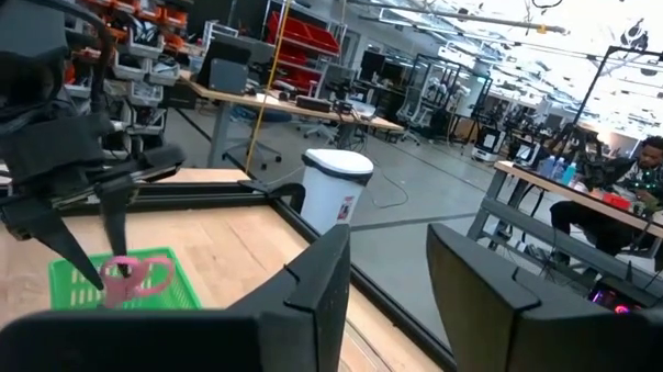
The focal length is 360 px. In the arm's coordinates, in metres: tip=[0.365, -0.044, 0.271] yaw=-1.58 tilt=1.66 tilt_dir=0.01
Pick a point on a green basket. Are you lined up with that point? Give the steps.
Green basket: pixel (77, 295)
Spot straight below the gripper: below the image
Error right in the image ≈ -0.248 m
Error up in the image ≈ 0.221 m
Image right, in the arm's axes = (cos(yaw), sin(yaw)) = (cos(-1.58), sin(-1.58)) = (-0.009, -1.000)
Image up, in the arm's axes = (-sin(yaw), cos(yaw)) = (1.000, -0.009)
Move = error right × image right + error up × image up = -0.248 × (-0.009, -1.000) + 0.221 × (1.000, -0.009) = (0.223, 0.246) m
Target = tip + move = (0.365, -0.044) + (0.223, 0.246) = (0.588, 0.202) m
Length of the move = √(0.223² + 0.246²) = 0.332 m
Lined up (within 0.02 m)? 0.332 ≥ 0.02, so no
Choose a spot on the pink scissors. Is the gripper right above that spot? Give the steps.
Pink scissors: pixel (125, 289)
Spot straight below the gripper: below the image
Error right in the image ≈ -0.179 m
Error up in the image ≈ 0.182 m
Image right, in the arm's axes = (cos(yaw), sin(yaw)) = (cos(-1.58), sin(-1.58)) = (-0.009, -1.000)
Image up, in the arm's axes = (-sin(yaw), cos(yaw)) = (1.000, -0.009)
Move = error right × image right + error up × image up = -0.179 × (-0.009, -1.000) + 0.182 × (1.000, -0.009) = (0.184, 0.177) m
Target = tip + move = (0.365, -0.044) + (0.184, 0.177) = (0.549, 0.133) m
Length of the move = √(0.184² + 0.177²) = 0.255 m
Lined up (within 0.02 m)? 0.255 ≥ 0.02, so no
